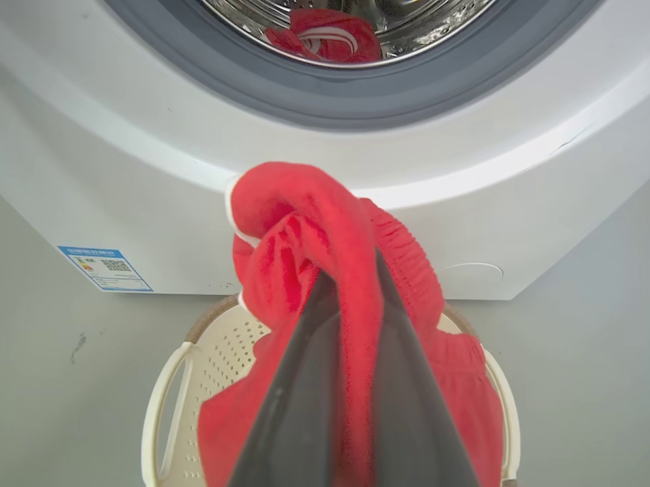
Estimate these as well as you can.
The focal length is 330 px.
Prompt: Distance from camera to the point at (425, 113): does it exceed 0.2 m?
Response: Yes.

Prompt: Distance from camera to the blue label seen at (105, 268) minus distance to the point at (362, 145): what is it in m?
Response: Approx. 0.155 m.

Prompt: Please give distance of the blue label seen at (105, 268) from the point at (518, 449). I need it in m.
Response: Approx. 0.498 m.

Prompt: How far apart, point to point, are the point at (362, 145) and the point at (304, 26) in m?
Response: Approx. 0.267 m.

Prompt: how far away is the point at (518, 449) from the camera in this shot
I need it in m.
Response: Approx. 0.265 m.

Prompt: Please report how much more distance separates the camera from the point at (304, 26) than from the point at (225, 146). I need it in m.
Response: Approx. 0.146 m.

